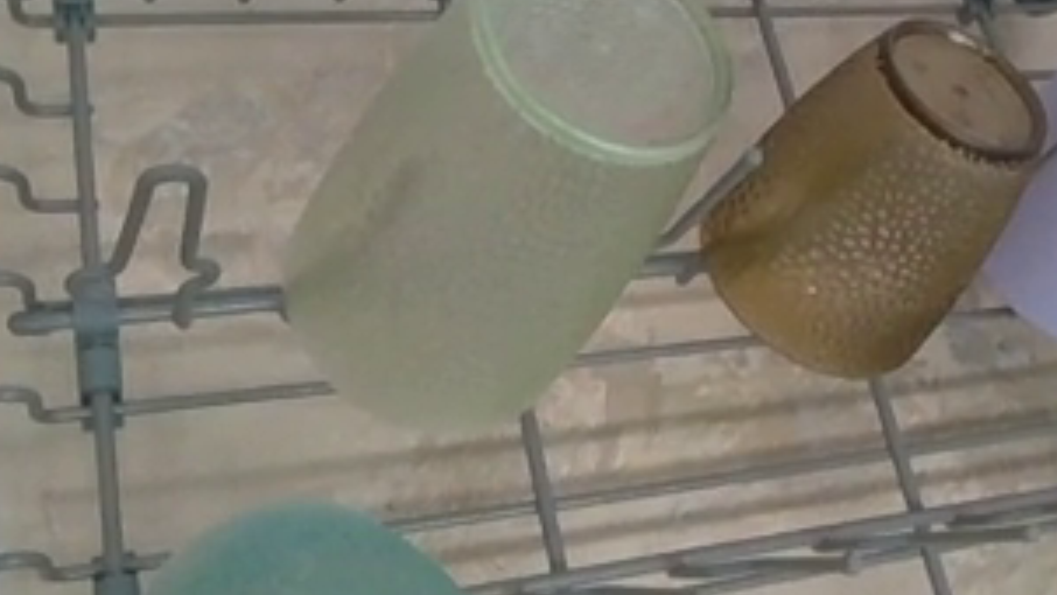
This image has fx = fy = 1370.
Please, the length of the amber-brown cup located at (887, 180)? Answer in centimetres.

Approximately 9.6 cm.

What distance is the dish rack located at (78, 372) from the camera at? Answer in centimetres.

Maybe 33.7 cm.

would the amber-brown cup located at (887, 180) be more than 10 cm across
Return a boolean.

false

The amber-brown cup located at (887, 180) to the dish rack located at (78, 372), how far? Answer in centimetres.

Best guess: 20.5 cm.

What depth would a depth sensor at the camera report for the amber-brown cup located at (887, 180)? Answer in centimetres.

Approximately 33.7 cm.

